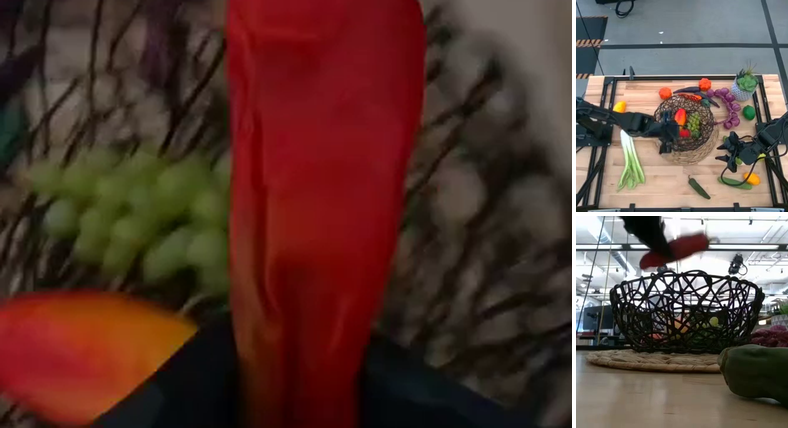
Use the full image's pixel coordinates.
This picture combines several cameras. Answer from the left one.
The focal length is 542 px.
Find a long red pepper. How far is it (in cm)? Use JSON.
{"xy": [321, 196], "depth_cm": 8.1}
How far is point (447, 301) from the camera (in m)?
0.27
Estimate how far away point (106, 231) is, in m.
0.27
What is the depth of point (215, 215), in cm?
24.8
